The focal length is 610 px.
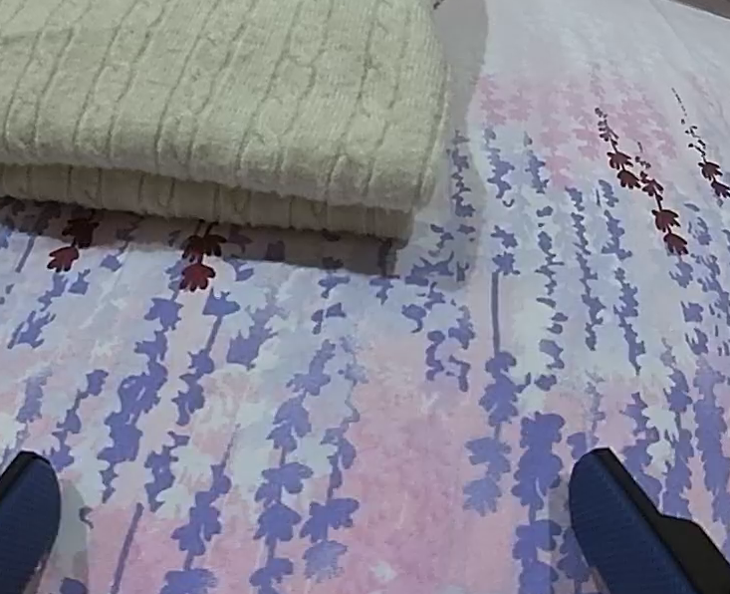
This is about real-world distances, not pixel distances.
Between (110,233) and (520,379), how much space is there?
10.3 cm

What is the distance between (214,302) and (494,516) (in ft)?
0.24

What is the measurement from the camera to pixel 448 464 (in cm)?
11.3

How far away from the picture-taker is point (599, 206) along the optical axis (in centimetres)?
16.3

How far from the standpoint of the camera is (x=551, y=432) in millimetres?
119

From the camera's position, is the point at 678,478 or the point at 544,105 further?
the point at 544,105

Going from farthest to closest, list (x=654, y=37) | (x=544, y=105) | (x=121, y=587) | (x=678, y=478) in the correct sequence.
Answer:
(x=654, y=37) → (x=544, y=105) → (x=678, y=478) → (x=121, y=587)

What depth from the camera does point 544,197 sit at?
0.536ft

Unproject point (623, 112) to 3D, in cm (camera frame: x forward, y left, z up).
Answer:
(19.8, -9.3, 6.5)

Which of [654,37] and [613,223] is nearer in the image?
[613,223]

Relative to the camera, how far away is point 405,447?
11.4 centimetres

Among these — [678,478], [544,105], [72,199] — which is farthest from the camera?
[544,105]

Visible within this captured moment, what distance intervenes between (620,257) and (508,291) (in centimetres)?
3.7

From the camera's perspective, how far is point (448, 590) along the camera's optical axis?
98mm

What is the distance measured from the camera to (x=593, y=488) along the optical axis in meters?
0.10

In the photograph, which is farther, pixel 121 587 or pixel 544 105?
pixel 544 105

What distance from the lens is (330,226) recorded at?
14.3 centimetres

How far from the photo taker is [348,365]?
0.12 m

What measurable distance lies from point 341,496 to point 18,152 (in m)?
0.11

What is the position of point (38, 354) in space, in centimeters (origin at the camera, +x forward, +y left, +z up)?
(11.9, 7.0, -1.3)

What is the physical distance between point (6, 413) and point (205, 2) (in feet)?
0.36

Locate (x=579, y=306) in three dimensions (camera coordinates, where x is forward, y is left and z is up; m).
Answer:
(0.140, -0.051, -0.002)
